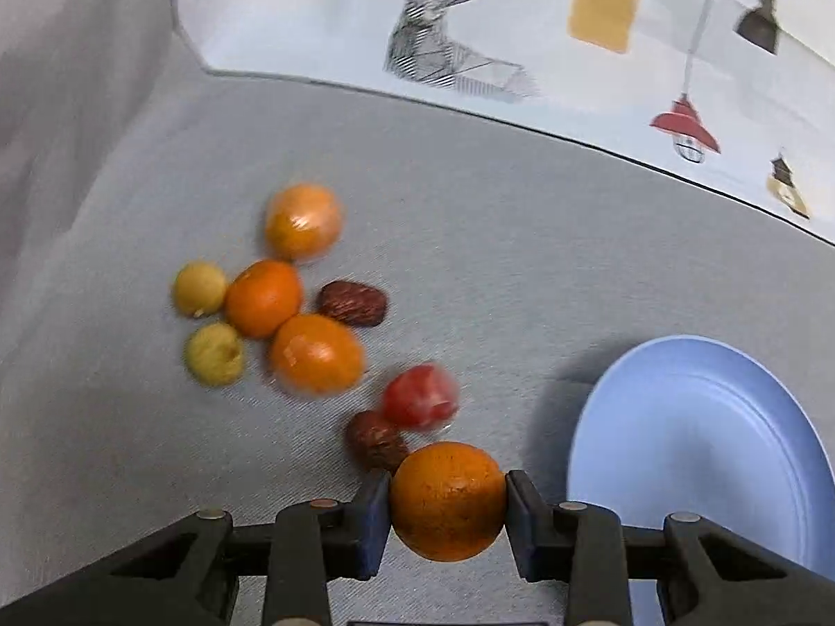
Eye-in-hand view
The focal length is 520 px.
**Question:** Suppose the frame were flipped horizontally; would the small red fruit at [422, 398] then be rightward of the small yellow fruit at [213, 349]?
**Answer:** no

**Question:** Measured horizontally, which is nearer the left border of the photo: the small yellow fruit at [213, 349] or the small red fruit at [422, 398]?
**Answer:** the small yellow fruit

